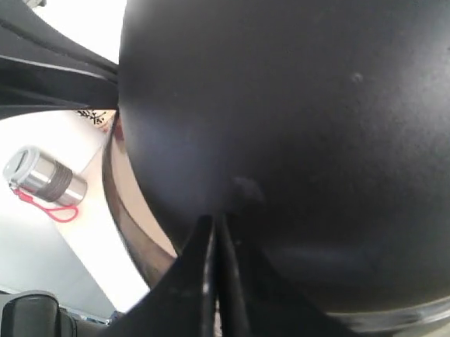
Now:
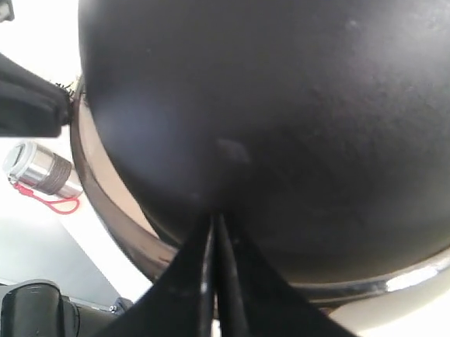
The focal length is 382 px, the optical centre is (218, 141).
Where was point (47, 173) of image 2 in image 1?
[48, 180]
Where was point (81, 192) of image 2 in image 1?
[81, 201]
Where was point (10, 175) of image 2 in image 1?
[11, 181]
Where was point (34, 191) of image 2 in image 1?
[34, 198]
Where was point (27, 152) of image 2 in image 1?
[30, 159]
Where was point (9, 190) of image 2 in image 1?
[8, 196]
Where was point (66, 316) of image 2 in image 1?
[64, 329]
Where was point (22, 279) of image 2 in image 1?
[15, 284]
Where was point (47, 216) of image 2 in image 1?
[43, 222]
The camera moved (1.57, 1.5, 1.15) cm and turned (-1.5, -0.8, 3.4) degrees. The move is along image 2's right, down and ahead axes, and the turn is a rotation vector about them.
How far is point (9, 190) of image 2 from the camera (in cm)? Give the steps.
Same point in image 1: (8, 196)
Lens distortion: small
Without the rotation = (8, 196) rotated by (1.5, 0.8, -3.4) degrees = (19, 198)
Disparity in x = 19 - 9 = 10 px
Pixels from centre = 19 - 218 = -199 px
Depth = (focal length × move right - pixels from centre × move ahead) / disparity = (382 × 1.57 - (-199) × 1.15) / 10 = (599.74 - (-228.85)) / 10 = 828.59 / 10 = 82.9 cm
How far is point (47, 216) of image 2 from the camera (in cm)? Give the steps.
Same point in image 1: (43, 222)
Lens distortion: small
Without the rotation = (43, 222) rotated by (1.5, 0.8, -3.4) degrees = (55, 221)
Disparity in x = 55 - 47 = 8 px, too small to triangulate
Estimated depth ≈ 89.7 cm
